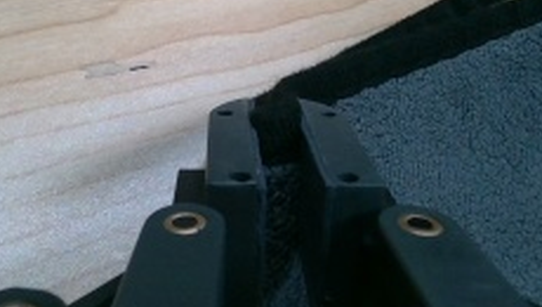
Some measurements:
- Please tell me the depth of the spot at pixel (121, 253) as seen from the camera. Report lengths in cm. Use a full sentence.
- In camera coordinates, the spot at pixel (121, 253) has a depth of 10.8 centimeters.
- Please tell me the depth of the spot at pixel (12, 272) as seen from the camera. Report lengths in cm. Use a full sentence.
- In camera coordinates, the spot at pixel (12, 272) has a depth of 9.7 centimeters.
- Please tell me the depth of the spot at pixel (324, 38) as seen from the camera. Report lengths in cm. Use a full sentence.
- In camera coordinates, the spot at pixel (324, 38) has a depth of 17.1 centimeters.
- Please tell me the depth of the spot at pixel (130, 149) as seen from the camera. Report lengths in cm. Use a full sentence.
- In camera coordinates, the spot at pixel (130, 149) has a depth of 12.1 centimeters.
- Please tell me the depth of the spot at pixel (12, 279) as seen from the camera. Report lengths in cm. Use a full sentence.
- In camera coordinates, the spot at pixel (12, 279) has a depth of 9.6 centimeters.
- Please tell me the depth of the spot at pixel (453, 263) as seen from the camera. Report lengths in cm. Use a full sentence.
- In camera coordinates, the spot at pixel (453, 263) has a depth of 6.5 centimeters.
